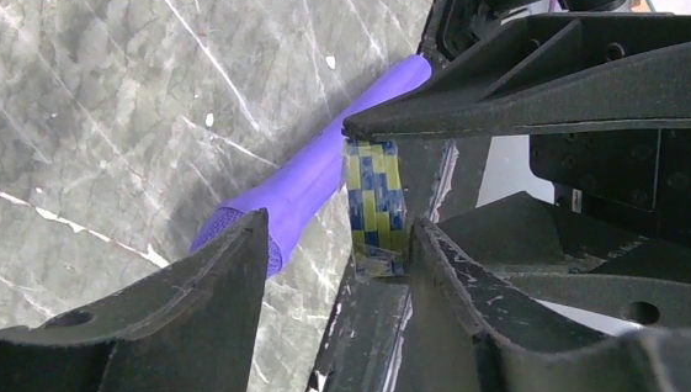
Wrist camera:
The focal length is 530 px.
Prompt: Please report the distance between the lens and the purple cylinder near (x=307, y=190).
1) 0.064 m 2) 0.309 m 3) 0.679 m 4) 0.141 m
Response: 2

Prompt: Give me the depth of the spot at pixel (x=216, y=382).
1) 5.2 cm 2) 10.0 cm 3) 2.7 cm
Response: 2

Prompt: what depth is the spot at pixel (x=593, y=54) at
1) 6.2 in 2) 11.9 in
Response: 1

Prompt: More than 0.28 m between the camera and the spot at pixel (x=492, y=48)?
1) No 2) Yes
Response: 1

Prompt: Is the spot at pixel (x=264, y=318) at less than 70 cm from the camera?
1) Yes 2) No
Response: 1

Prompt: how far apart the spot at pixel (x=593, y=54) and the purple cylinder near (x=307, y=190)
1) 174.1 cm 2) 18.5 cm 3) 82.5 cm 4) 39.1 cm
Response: 2

